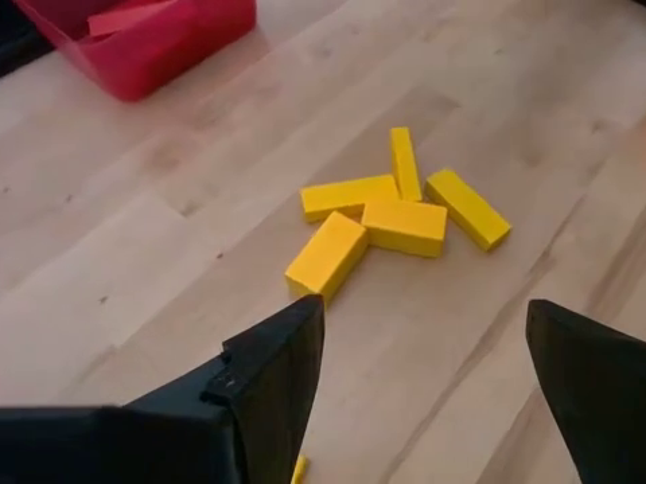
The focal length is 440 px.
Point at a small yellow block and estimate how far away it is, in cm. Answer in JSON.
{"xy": [343, 195], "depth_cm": 34.1}
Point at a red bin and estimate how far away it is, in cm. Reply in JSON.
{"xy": [131, 61], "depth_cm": 37.1}
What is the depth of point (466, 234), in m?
0.35
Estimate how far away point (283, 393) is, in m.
0.08
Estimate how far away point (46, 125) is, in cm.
38.2
